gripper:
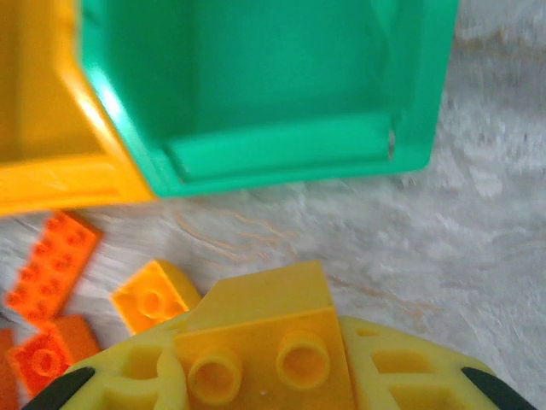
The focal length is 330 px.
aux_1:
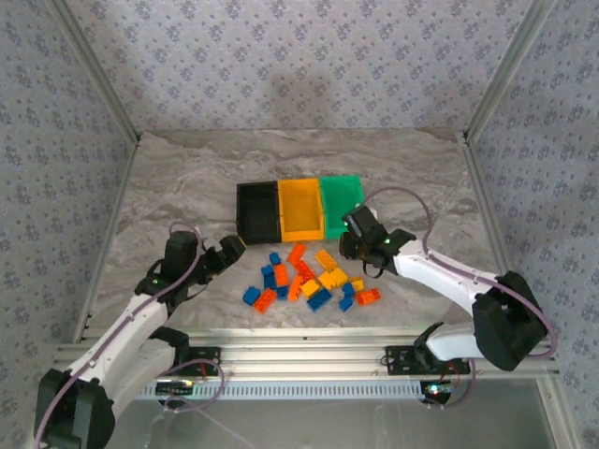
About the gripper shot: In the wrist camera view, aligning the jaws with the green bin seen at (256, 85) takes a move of 1.0 cm left and 5.3 cm up.
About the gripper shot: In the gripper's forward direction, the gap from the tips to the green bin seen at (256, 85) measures 12.2 cm.
